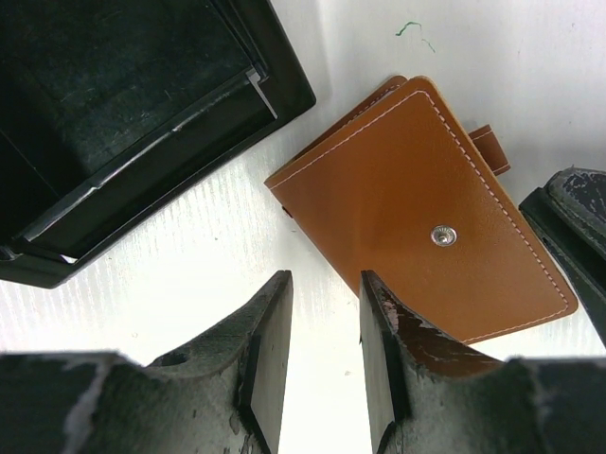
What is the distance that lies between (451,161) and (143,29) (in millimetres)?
127

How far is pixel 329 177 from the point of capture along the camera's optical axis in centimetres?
14.2

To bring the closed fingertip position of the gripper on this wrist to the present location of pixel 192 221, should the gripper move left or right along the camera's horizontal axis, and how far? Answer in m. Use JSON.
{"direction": "left", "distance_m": 0.056}

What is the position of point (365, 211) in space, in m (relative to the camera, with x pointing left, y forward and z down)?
(-0.022, 0.142, -0.005)

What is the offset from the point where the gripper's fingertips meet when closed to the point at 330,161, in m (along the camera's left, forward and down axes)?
(-0.002, -0.010, -0.041)

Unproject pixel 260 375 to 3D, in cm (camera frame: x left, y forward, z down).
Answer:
(0.8, 8.1, 2.9)

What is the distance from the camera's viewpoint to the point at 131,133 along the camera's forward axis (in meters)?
0.170

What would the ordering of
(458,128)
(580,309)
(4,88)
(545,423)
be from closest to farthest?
(545,423) → (458,128) → (4,88) → (580,309)

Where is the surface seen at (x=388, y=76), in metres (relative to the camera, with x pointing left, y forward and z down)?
(-0.037, 0.171, -0.064)

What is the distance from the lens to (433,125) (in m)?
0.122

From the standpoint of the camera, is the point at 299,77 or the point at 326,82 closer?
the point at 299,77

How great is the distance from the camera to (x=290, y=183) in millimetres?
150

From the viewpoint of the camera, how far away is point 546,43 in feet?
0.557

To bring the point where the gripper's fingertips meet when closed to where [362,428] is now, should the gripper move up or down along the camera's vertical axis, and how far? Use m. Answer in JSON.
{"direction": "down", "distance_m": 0.087}

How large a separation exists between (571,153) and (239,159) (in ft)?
0.499

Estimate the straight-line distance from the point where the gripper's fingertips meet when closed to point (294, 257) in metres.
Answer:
0.041

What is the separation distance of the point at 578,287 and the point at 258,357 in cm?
11.9

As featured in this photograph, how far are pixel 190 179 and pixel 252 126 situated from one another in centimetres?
2.8

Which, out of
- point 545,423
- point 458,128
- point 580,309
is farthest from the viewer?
point 580,309

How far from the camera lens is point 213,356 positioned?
7.7 cm

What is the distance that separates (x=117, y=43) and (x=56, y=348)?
0.138m

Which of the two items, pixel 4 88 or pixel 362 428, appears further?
pixel 362 428

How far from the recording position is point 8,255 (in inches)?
5.20

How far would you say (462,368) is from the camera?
6.4 centimetres

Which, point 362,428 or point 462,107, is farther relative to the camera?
point 362,428

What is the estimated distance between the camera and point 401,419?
66 millimetres

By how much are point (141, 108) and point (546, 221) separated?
6.26 inches
